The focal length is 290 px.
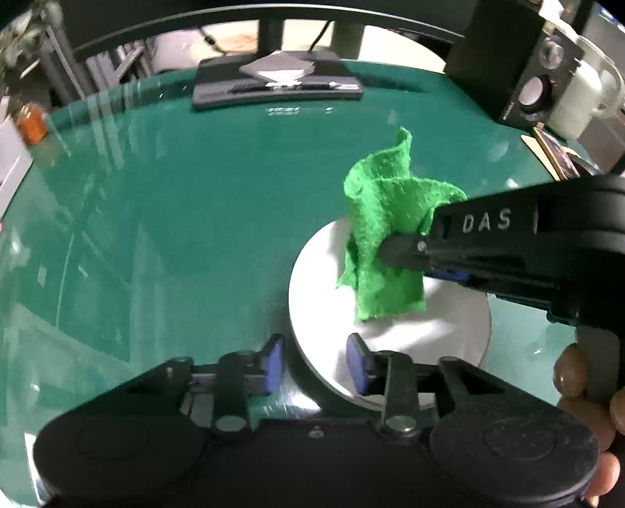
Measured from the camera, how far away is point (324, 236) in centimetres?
16.9

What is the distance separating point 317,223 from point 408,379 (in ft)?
0.561

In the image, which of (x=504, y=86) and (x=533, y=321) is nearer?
(x=533, y=321)

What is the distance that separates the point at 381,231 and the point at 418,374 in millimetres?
86

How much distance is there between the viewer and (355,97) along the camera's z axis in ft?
1.119

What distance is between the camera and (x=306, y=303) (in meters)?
0.154

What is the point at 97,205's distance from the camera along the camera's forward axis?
8.71 inches

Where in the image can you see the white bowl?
(390,344)

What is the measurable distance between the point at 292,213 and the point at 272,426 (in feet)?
0.642

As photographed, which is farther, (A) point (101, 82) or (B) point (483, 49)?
(A) point (101, 82)

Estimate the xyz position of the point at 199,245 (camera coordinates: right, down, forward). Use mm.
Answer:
(-91, -23, 213)

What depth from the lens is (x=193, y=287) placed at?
0.645 ft

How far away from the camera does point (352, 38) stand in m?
0.487

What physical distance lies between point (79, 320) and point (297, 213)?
19.9cm

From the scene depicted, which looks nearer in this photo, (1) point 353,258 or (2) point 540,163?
(1) point 353,258

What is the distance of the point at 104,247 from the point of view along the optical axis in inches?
7.94

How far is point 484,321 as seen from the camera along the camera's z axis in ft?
0.502

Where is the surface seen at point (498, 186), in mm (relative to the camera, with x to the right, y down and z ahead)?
(221, -110, 300)
